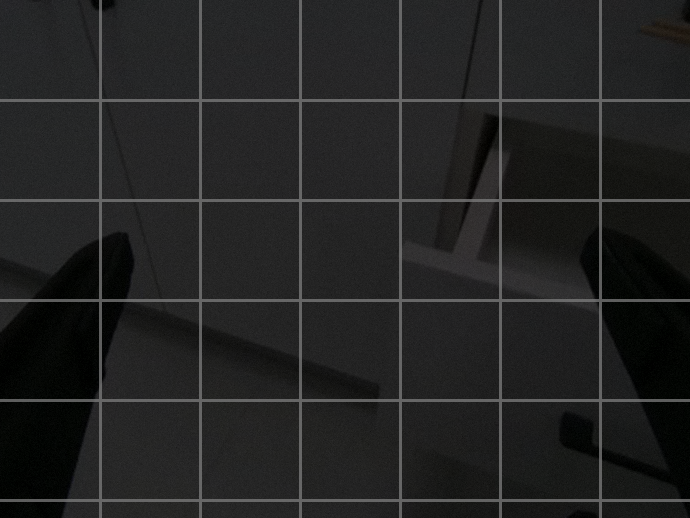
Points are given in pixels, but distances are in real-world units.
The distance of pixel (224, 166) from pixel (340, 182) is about 133 millimeters.
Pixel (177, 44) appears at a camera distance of 566 millimeters.
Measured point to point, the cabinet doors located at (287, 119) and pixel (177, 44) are 126 millimeters apart.
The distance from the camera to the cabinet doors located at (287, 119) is 577 millimeters.
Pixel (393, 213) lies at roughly 604 millimeters from the camera.
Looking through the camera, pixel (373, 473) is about 791 millimeters away.
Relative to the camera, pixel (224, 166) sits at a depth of 639 millimeters.
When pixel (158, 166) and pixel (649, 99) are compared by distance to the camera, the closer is pixel (649, 99).
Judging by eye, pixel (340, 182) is 601 millimeters from the camera.
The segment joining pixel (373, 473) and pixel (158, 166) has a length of 484 millimeters.
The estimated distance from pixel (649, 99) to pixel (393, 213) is 244 millimeters.
